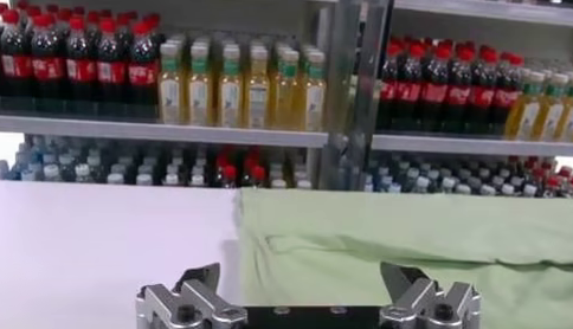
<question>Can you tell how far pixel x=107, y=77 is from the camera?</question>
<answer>36.5 inches</answer>
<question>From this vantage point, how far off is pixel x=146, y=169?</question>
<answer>42.4 inches</answer>
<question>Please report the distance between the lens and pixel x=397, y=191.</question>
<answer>44.2 inches</answer>
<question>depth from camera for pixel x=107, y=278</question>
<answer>12.2 inches</answer>
